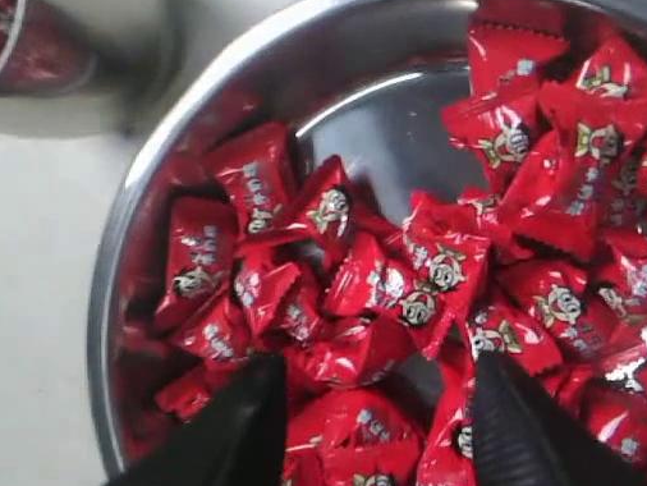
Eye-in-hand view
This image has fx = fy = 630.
Along the tool axis, the red candy seen at 202,223 sits beyond the tool tip by 4.0 inches.
In the pointing direction, the distance still to close between the jaws and the wide steel bowl seen at 358,63 is 4.2 inches.
In the wrist camera frame, the gripper points at the wide steel bowl seen at 358,63 by going up.
